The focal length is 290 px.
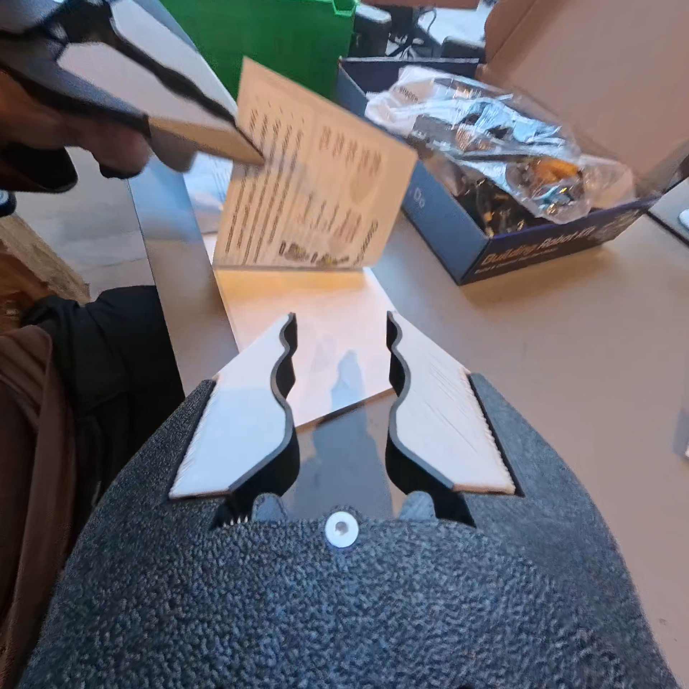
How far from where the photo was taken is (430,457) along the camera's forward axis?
0.225 feet

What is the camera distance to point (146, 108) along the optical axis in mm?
156

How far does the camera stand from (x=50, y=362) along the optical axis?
261 mm

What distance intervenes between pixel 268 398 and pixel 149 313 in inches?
12.84

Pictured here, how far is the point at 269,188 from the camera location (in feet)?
0.67

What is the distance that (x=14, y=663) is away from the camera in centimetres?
16.8

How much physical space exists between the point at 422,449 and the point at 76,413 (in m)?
0.31

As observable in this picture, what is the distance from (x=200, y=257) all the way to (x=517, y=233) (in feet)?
0.89

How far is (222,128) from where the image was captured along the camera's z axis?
6.77 inches

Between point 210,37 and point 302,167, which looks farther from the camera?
point 210,37

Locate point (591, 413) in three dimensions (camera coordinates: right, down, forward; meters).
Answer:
(0.196, 0.055, 0.229)

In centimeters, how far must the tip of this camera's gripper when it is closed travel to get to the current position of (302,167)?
12.0

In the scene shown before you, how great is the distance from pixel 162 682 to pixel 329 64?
0.54m

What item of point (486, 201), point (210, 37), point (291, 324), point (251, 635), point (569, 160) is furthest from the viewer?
point (210, 37)

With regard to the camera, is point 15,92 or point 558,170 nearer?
point 15,92

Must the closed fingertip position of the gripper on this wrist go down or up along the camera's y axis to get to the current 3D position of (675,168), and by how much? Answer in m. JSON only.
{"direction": "up", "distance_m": 0.162}

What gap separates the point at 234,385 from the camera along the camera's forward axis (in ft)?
0.29

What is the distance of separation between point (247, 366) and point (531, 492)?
0.09 metres

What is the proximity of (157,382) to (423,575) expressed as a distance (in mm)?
317

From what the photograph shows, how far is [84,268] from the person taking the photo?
103.0cm

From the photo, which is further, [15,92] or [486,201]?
[486,201]

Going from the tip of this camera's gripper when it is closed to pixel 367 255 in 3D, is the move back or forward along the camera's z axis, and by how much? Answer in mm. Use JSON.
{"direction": "forward", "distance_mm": 96}

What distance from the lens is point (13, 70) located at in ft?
0.45

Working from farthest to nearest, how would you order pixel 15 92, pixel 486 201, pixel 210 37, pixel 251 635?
1. pixel 210 37
2. pixel 486 201
3. pixel 15 92
4. pixel 251 635

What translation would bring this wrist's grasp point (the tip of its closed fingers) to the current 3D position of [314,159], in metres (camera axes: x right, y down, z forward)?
(-0.020, -0.111, 0.044)

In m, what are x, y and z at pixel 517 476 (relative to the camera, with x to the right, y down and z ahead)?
(0.039, 0.030, 0.065)

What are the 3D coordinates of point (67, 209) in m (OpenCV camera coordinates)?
(-1.115, -0.545, 1.162)
